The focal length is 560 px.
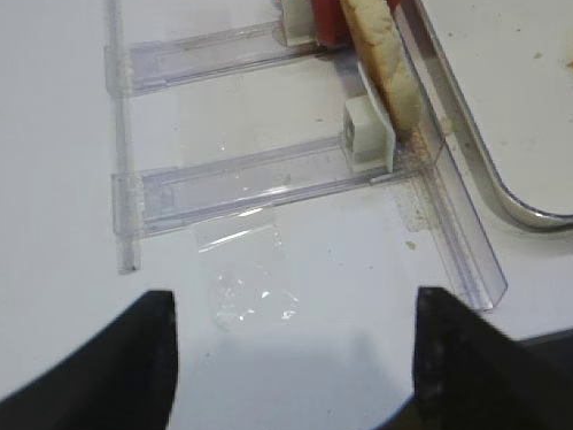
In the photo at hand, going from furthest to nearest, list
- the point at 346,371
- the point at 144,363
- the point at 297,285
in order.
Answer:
the point at 297,285 → the point at 346,371 → the point at 144,363

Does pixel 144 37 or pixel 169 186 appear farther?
pixel 144 37

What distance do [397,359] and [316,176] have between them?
10.8 centimetres

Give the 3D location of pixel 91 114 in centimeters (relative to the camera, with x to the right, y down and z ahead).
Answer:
(-12.1, -6.2, 34.9)

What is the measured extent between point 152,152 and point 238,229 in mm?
75

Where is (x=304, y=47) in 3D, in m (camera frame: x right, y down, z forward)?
(0.012, -0.109, 0.362)

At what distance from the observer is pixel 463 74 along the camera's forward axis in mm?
340

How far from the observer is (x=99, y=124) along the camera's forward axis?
34.4cm

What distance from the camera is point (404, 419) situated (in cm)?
25.4

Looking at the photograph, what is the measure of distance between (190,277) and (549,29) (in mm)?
267

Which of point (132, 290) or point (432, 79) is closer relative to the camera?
point (132, 290)

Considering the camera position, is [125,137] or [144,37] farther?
[144,37]

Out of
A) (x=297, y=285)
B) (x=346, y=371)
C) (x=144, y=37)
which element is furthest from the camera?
(x=144, y=37)

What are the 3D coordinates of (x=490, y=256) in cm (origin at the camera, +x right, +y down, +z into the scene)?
(10.4, 2.1, 28.6)

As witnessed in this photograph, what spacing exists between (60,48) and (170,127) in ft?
0.349

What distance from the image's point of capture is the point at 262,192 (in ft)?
1.028

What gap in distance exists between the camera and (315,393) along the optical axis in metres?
0.261

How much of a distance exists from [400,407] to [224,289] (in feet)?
0.332

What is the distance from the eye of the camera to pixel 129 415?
91mm

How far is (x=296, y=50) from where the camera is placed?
362 mm

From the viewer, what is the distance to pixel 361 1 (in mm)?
264

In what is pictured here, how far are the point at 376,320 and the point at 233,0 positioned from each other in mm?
243

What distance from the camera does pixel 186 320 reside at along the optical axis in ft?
0.926
